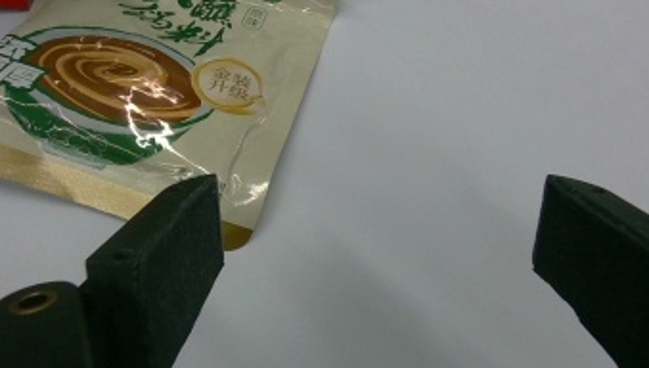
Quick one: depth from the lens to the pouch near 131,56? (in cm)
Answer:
15.7 cm
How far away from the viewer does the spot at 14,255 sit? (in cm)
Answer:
13.1 cm
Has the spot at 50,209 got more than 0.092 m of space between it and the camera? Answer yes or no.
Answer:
yes
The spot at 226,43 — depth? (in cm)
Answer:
18.1 cm
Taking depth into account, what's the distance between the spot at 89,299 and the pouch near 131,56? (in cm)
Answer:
12.1 cm
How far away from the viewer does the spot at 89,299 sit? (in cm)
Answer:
6.3 cm
